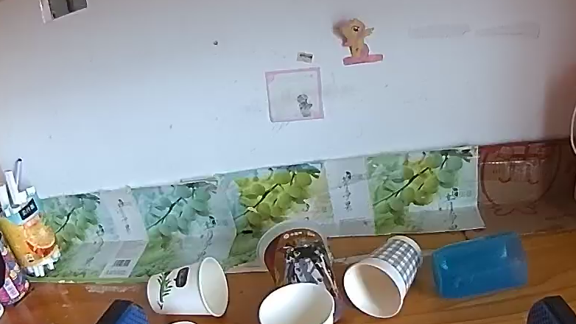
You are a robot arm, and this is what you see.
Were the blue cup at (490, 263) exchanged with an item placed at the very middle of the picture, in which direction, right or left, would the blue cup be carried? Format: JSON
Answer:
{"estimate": "left"}
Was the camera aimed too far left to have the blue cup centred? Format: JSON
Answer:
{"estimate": "yes"}
